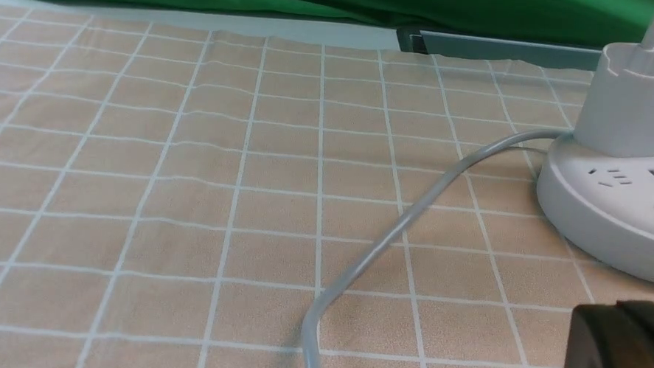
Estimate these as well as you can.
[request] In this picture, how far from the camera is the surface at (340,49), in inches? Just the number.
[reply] 22.0
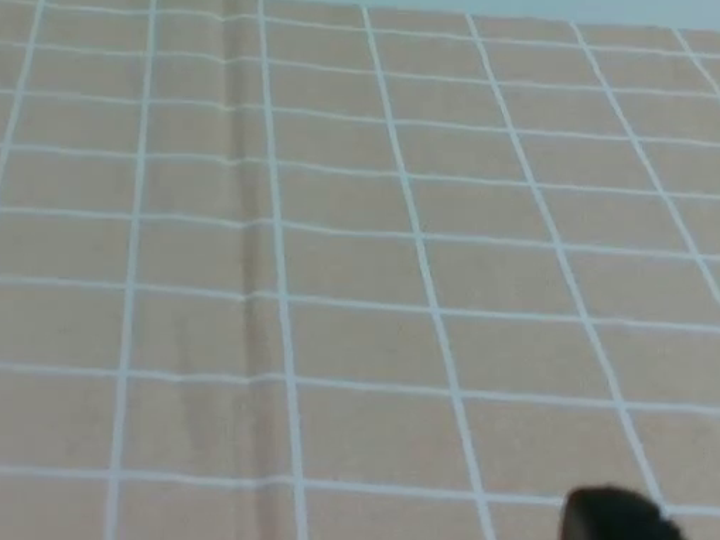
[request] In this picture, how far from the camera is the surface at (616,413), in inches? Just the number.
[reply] 13.8
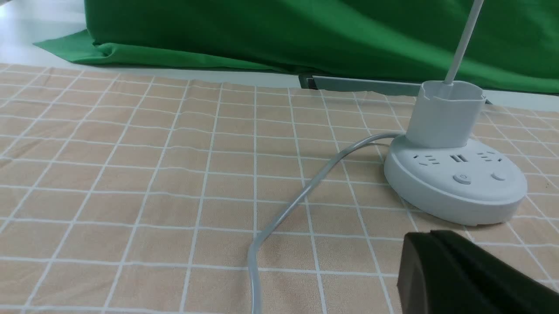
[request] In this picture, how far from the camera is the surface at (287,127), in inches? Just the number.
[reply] 18.7
